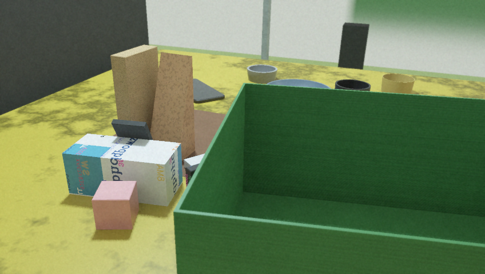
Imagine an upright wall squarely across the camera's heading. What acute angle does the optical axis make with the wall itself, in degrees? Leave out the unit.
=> 65
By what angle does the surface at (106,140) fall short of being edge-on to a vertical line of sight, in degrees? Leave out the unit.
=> 90
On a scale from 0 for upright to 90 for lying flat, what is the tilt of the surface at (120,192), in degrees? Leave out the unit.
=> 90
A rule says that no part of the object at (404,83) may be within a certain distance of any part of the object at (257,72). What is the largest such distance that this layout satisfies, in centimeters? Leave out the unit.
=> 24.8
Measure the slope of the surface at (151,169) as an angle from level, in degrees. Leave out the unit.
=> 90
